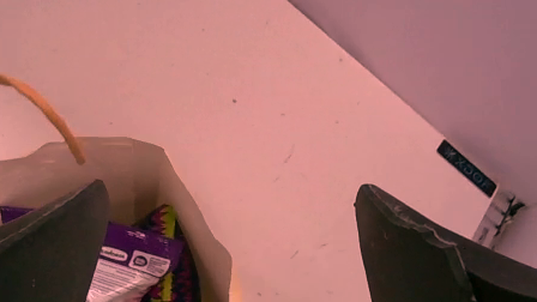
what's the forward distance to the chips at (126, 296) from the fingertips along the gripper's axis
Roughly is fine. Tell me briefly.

Still 5 cm.

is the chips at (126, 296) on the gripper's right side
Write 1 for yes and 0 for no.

0

